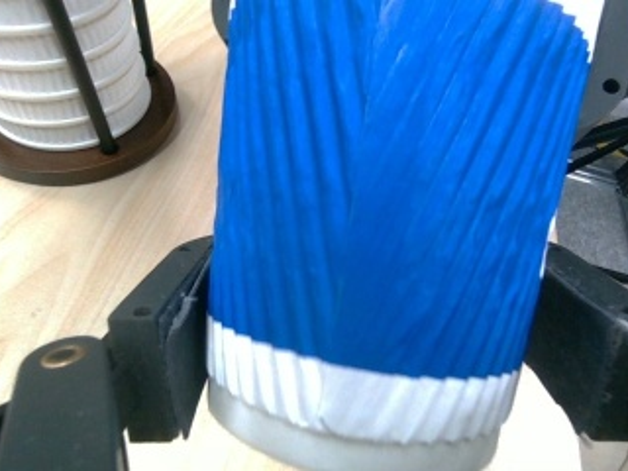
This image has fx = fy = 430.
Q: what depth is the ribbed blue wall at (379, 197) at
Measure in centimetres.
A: Around 5.5cm.
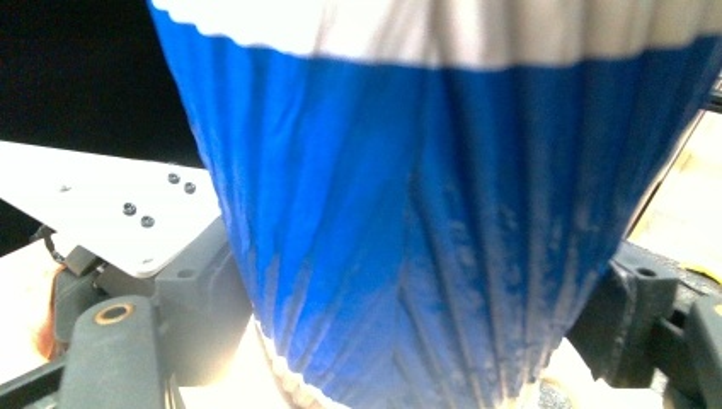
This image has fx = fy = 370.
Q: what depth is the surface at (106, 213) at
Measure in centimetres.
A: Around 12.8cm.
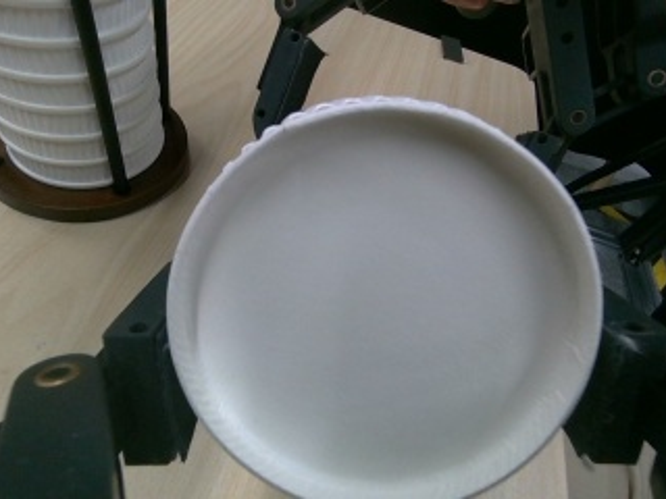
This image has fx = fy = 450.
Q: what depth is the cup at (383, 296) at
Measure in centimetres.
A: Around 7.2cm.
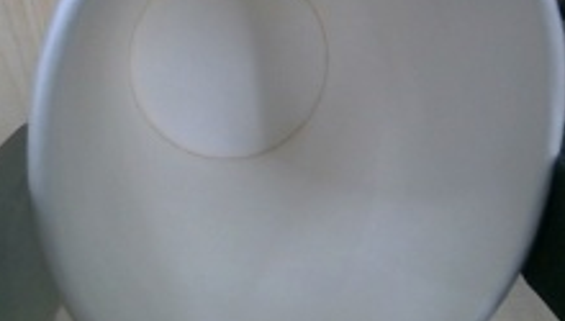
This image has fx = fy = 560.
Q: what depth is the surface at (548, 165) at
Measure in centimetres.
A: Around 8.5cm.
